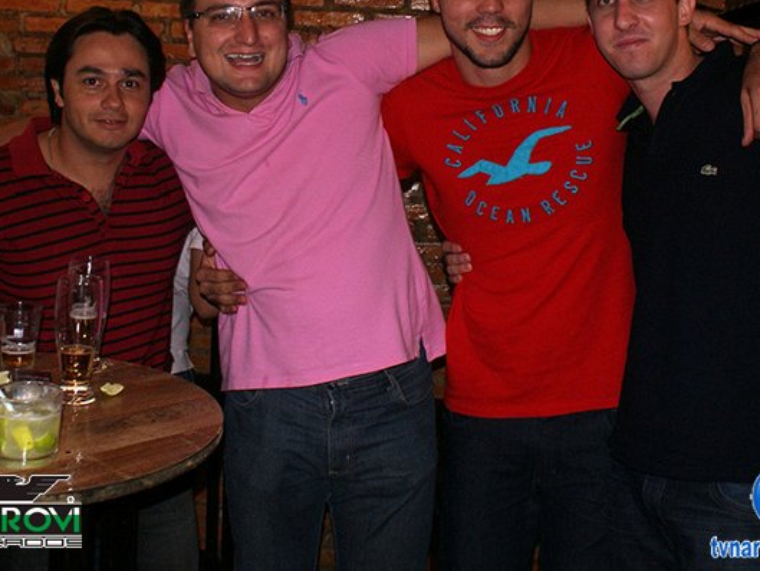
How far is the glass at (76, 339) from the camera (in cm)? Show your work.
Edges: (79, 273), (79, 406)
Real span ≈ 19.0 cm
Apparent span = 406 - 273 = 133 px
Focal length ≈ 1040 px
Distance from the camera = focal length · real span / apparent span = 1040 · 19.0 / 133 = 148.6 cm
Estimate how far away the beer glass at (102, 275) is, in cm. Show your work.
Edges: (72, 261), (102, 368)
Real span ≈ 18.0 cm
Apparent span = √((102 - 72)² + (368 - 261)²) = 111 px
Distance from the camera = focal length · real span / apparent span = 1040 · 18.0 / 111 = 168.6 cm
